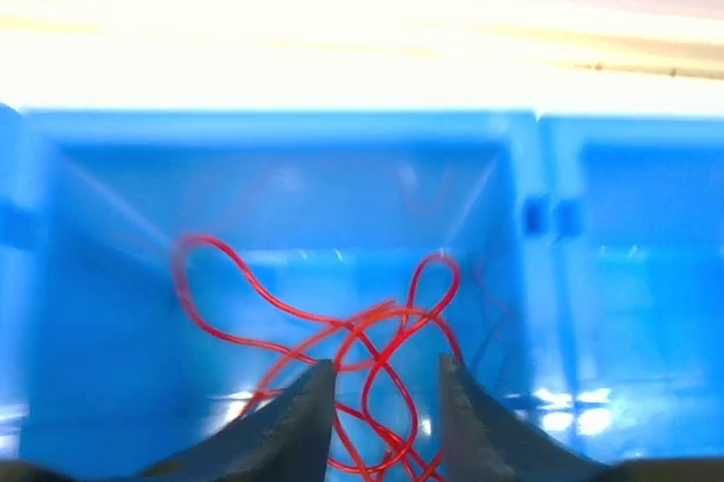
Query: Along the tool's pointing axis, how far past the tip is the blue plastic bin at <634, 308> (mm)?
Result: 89 mm.
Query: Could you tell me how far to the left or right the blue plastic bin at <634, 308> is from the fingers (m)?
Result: 0.125 m right.
